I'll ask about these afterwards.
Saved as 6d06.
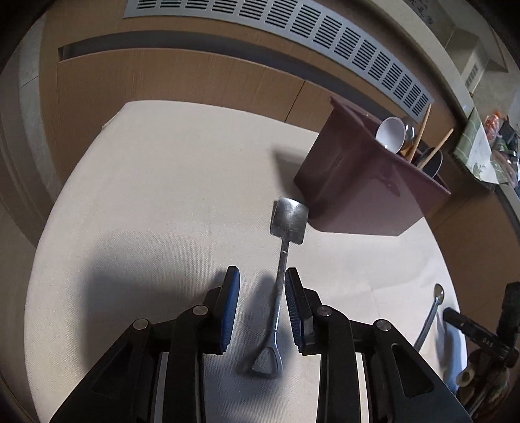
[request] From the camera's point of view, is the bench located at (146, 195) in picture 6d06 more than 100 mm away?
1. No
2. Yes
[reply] 2
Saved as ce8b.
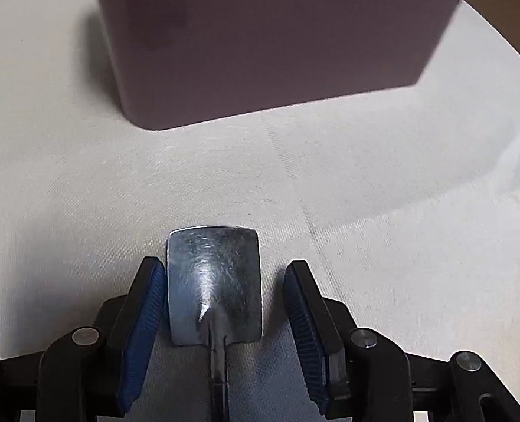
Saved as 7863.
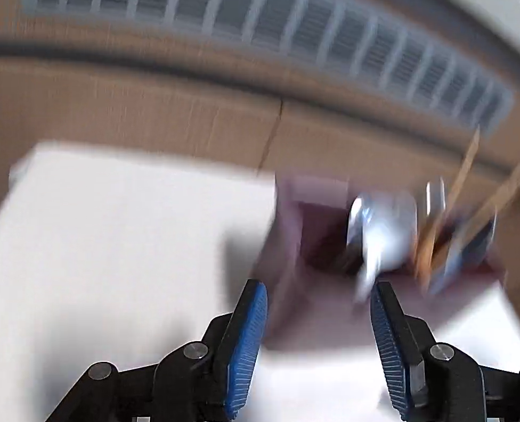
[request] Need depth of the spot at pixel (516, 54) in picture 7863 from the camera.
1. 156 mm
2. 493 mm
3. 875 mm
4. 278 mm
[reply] 4
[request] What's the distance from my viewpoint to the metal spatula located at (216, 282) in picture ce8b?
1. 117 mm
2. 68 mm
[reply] 1
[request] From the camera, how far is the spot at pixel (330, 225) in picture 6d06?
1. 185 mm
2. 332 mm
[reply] 1
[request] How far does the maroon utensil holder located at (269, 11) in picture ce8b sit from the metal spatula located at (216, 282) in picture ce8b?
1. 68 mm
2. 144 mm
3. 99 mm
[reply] 3
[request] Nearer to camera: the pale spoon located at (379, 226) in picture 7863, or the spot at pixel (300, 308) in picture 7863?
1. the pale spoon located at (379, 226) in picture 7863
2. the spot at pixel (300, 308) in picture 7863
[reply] 2
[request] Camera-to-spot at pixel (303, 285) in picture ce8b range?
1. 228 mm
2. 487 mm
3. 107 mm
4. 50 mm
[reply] 3
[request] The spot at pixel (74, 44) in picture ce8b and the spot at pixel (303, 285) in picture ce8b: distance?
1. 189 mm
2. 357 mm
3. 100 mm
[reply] 1
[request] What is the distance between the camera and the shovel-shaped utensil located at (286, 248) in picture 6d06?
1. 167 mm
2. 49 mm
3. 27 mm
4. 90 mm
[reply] 1
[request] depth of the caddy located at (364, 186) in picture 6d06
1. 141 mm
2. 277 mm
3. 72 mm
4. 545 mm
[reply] 1
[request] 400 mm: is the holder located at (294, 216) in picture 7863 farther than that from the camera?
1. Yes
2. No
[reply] 2
